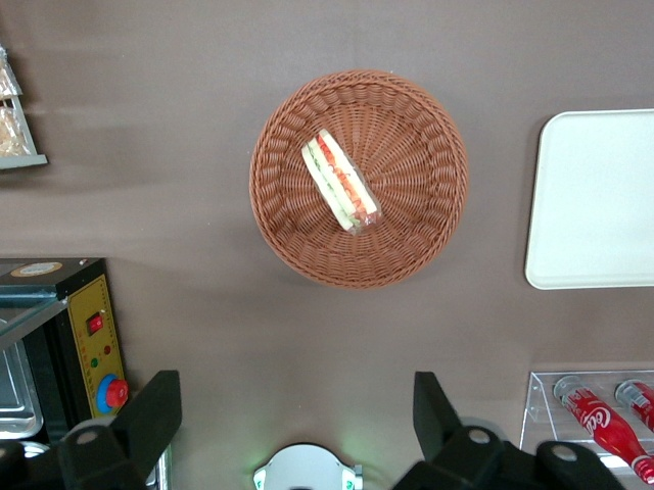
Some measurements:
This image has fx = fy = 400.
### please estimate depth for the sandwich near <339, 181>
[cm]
49.4 cm

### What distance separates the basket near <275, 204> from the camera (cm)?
56.9 cm

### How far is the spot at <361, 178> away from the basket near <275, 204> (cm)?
14.1 cm

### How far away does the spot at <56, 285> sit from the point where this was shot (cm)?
51.0 cm

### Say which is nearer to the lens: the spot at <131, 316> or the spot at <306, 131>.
The spot at <306, 131>

